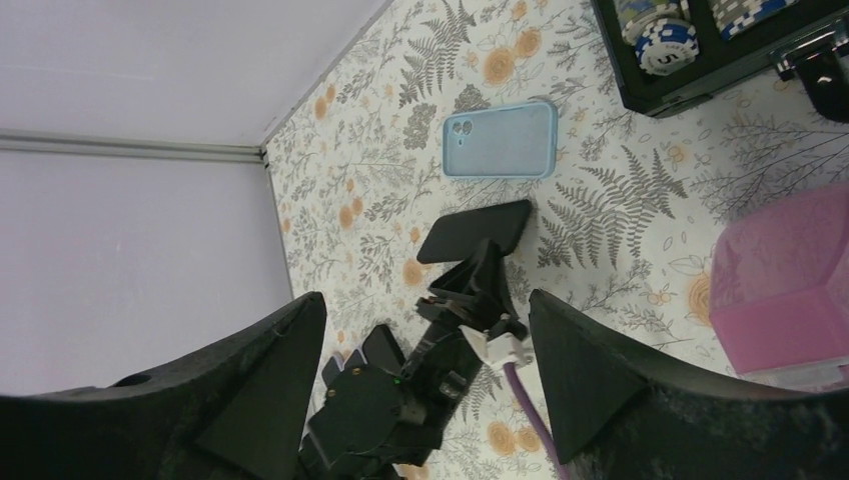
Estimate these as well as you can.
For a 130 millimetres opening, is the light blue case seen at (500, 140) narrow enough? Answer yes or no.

yes

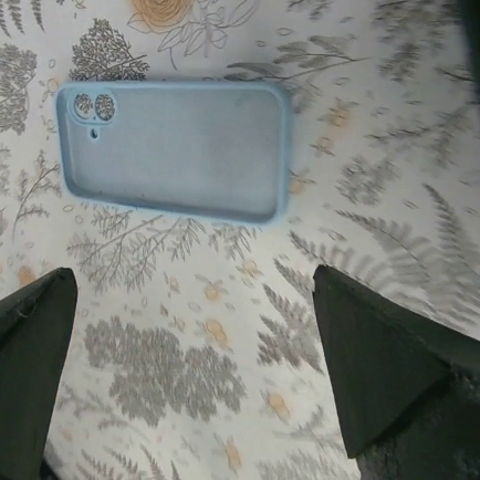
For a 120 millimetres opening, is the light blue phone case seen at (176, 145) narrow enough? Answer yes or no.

yes

